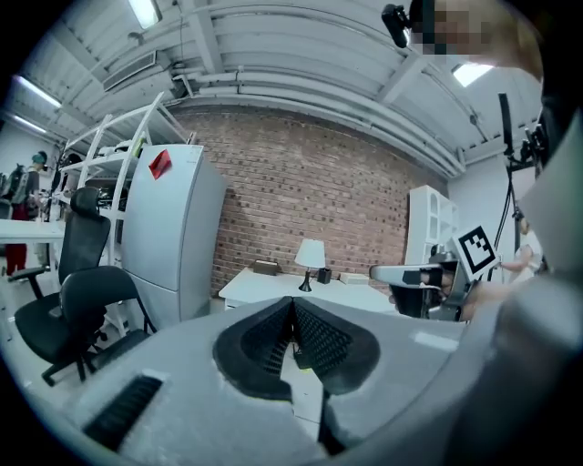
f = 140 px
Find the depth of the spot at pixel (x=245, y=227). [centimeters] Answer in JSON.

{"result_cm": 127}

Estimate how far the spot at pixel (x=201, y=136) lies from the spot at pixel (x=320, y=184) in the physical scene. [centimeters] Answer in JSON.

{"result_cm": 146}

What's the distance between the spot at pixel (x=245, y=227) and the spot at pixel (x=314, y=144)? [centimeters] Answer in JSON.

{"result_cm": 117}

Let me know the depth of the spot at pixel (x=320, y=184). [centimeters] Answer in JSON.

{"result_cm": 136}

